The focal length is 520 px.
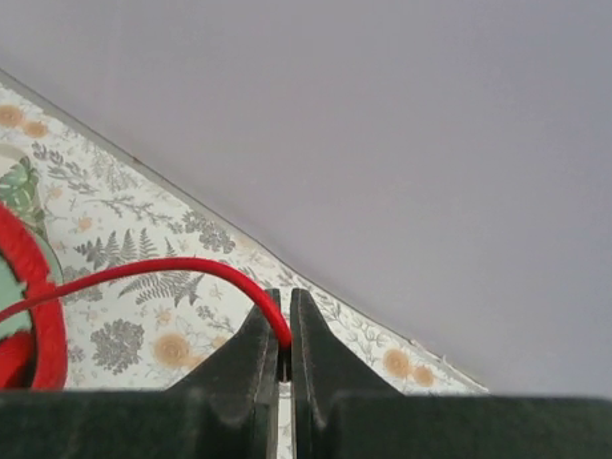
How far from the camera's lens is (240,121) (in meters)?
0.612

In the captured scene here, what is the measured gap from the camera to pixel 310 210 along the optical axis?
0.654 m

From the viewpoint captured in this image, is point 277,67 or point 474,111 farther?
point 277,67

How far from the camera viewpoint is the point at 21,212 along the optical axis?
24.10 inches

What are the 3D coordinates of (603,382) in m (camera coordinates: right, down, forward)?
(0.354, 0.182, 0.624)

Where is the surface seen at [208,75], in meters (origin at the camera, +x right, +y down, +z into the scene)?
(-0.111, -0.175, 0.589)

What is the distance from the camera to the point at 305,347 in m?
0.098

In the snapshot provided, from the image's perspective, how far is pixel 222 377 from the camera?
8.3 centimetres

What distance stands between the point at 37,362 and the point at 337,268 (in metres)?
0.438

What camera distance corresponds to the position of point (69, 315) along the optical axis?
1.884ft

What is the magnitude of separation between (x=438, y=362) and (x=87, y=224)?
49.5cm

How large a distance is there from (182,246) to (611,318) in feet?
1.646

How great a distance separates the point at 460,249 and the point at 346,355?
522 millimetres

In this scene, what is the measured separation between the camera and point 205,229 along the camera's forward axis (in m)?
0.696

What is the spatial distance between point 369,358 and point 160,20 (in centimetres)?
47.8

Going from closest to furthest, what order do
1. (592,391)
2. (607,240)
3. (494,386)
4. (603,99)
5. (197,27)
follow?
1. (603,99)
2. (607,240)
3. (197,27)
4. (592,391)
5. (494,386)

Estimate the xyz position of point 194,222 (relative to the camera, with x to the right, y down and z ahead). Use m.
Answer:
(-0.149, -0.009, 0.696)

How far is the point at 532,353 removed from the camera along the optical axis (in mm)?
645

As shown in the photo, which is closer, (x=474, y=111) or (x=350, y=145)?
(x=474, y=111)

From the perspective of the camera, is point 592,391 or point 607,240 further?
point 592,391

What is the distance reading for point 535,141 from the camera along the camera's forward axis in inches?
18.56

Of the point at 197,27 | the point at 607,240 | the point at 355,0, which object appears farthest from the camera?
the point at 197,27

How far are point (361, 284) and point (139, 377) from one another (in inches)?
11.92
